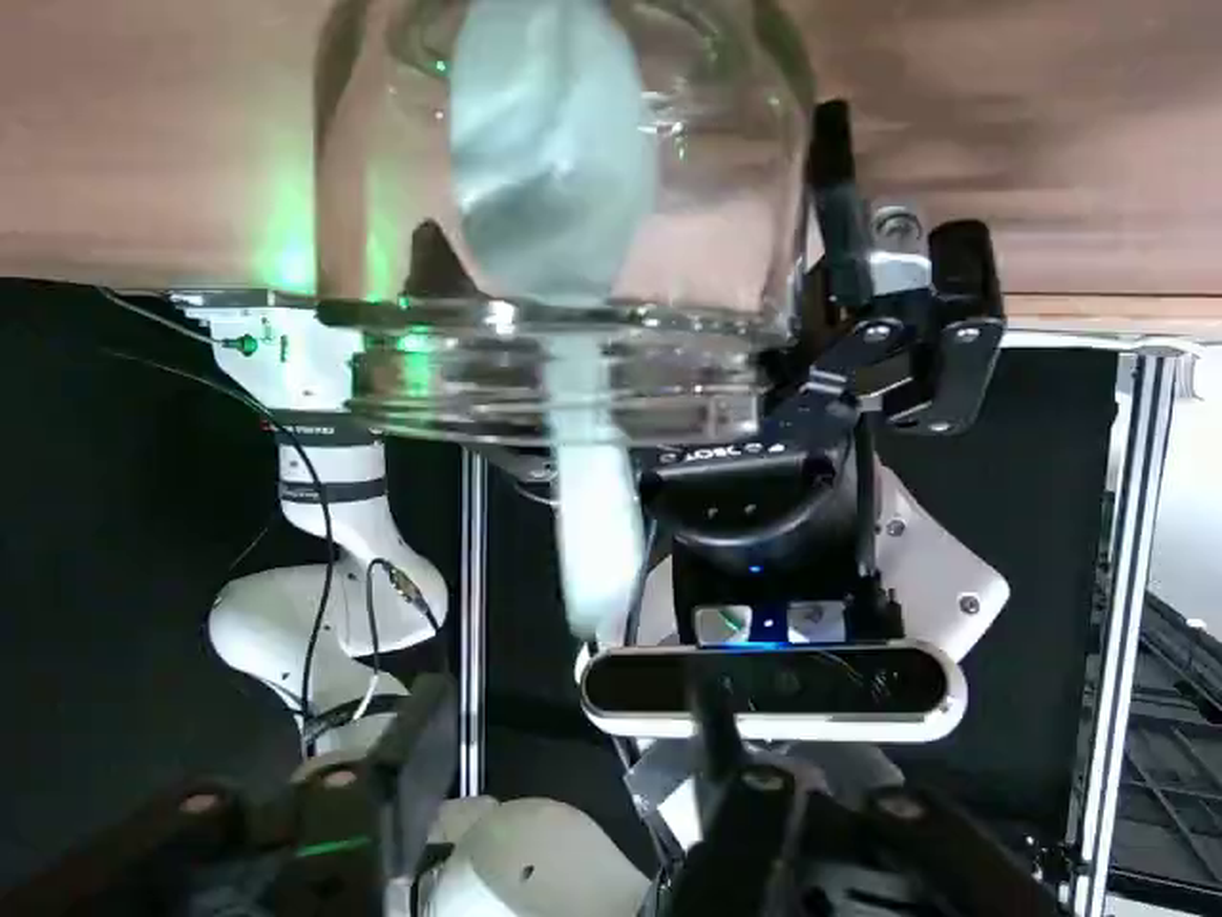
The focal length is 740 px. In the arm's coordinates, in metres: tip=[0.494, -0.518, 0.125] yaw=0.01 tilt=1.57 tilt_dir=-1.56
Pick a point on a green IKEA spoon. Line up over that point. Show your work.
Green IKEA spoon: pixel (545, 153)
Where the gripper would land: (576, 607)
Gap right in the image ~ -0.003 m
Gap up in the image ~ 0.043 m
Image right, in the arm's axes = (cos(yaw), sin(yaw)) = (cos(0.01), sin(0.01)) = (1.000, 0.010)
Image up, in the arm's axes = (-sin(yaw), cos(yaw)) = (-0.010, 1.000)
Move = gap right * image right + gap up * image up = -0.003 * (1.000, 0.010) + 0.043 * (-0.010, 1.000) = (-0.003, 0.043) m
Goal = tip + move = (0.494, -0.518) + (-0.003, 0.043) = (0.491, -0.475) m
Distance to move = sqrt((-0.003)**2 + 0.043**2) = 0.043 m
Lined up to begin with (within 0.02 m)? 0.043 >= 0.02, so no
